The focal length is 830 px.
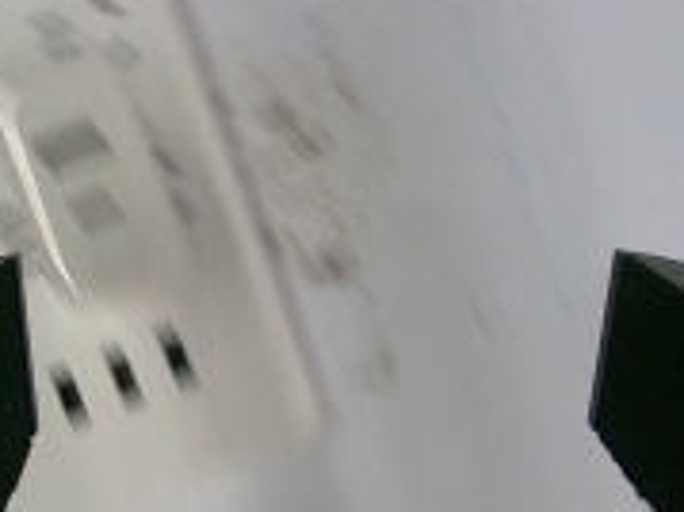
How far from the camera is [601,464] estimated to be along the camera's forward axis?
0.833 ft

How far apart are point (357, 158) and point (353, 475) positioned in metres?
0.092

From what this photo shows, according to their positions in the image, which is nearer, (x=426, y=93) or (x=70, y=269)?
(x=70, y=269)

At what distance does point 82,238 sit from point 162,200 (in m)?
0.022

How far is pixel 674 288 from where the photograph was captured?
96 millimetres

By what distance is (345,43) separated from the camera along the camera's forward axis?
0.248 metres

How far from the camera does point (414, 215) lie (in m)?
0.248

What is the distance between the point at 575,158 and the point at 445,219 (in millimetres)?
44

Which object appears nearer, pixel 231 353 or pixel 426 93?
pixel 231 353

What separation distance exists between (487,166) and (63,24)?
0.414 ft

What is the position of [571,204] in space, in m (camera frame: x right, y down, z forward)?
(0.067, -0.015, 0.259)

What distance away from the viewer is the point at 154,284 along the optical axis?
20.3cm

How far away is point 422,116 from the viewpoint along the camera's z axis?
25.1 centimetres

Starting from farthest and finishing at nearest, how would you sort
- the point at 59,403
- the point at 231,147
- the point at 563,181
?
the point at 563,181 > the point at 231,147 > the point at 59,403

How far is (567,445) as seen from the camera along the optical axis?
252 millimetres

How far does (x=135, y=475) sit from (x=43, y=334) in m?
0.042

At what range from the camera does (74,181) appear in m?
0.201

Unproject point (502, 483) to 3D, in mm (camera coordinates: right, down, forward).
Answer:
(46, 67, 247)

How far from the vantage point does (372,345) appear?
24.2 centimetres

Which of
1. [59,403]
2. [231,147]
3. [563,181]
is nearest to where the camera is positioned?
[59,403]

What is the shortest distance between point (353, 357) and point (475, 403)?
39 millimetres

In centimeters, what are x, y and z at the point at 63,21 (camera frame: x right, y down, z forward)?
(-6.9, -5.9, 20.3)

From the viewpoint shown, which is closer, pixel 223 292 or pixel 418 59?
pixel 223 292
